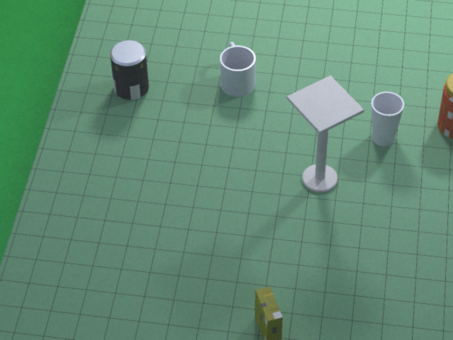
Question: What depth would a depth sensor at the camera report for the mug at <237, 70>? No need to be exact.
Answer: About 2.6 metres.

Question: How far is the cup at <386, 117> from me, looking through this camera? No need to be exact.
Answer: About 2.4 metres.

Question: Is the box at <267, 314> at a shallower depth than the can at <129, 70>? Answer yes or no.
Answer: Yes.

